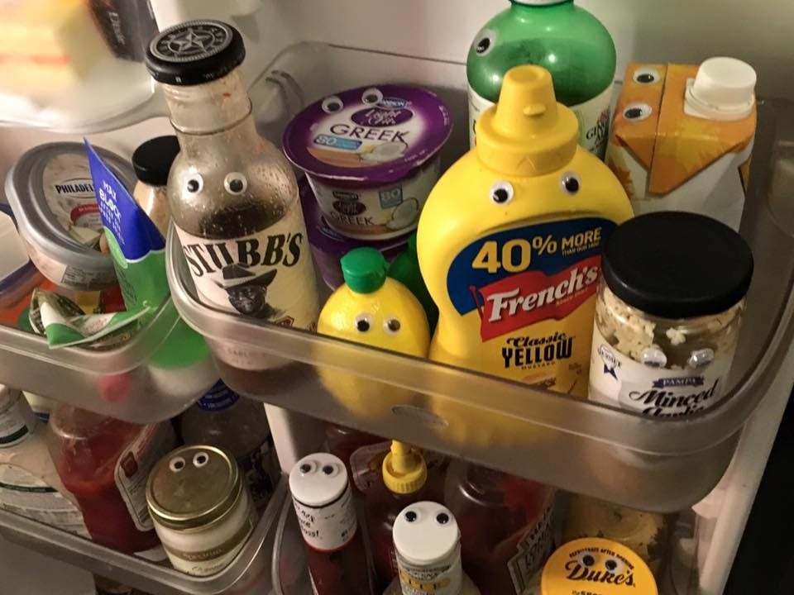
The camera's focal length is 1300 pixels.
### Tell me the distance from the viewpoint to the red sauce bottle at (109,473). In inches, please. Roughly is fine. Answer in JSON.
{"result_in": 34}

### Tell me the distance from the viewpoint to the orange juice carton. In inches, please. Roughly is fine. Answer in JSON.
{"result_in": 25}

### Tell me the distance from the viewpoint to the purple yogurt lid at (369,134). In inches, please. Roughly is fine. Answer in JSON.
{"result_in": 30}

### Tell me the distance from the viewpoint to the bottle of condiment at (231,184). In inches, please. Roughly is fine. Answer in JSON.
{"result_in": 26}

